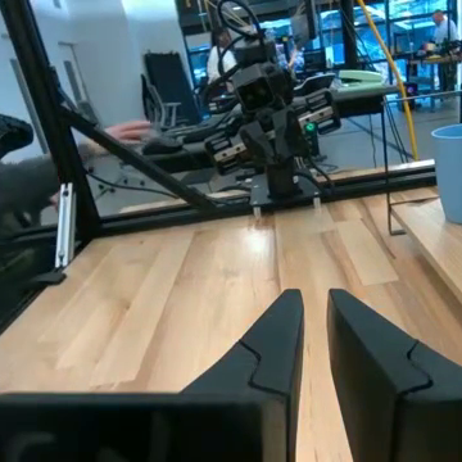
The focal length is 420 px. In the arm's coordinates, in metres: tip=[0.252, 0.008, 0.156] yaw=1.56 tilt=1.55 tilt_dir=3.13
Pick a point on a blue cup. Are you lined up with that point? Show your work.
Blue cup: pixel (458, 140)
Where the gripper would land if it went straight down: below the image
Offset right in the image ≈ 0.172 m
Offset up in the image ≈ 0.346 m
Image right, in the arm's axes = (cos(yaw), sin(yaw)) = (cos(1.56), sin(1.56)) = (0.011, 1.000)
Image up, in the arm's axes = (-sin(yaw), cos(yaw)) = (-1.000, 0.011)
Move = offset right × image right + offset up × image up = 0.172 × (0.011, 1.000) + 0.346 × (-1.000, 0.011) = (-0.344, 0.176) m
Goal = tip + move = (0.252, 0.008) + (-0.344, 0.176) = (-0.092, 0.184) m
Length of the move = √((-0.344)² + 0.176²) = 0.386 m
Lined up (within 0.02 m)? 0.386 ≥ 0.02, so no
